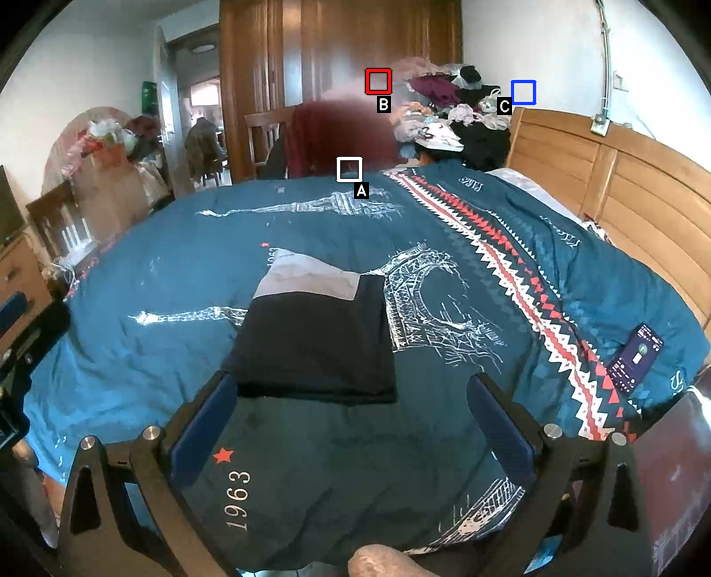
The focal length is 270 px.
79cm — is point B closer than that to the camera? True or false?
False
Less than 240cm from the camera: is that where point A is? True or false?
True
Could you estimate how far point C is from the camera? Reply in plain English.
From where the picture was taken, point C is about 100.6cm away.
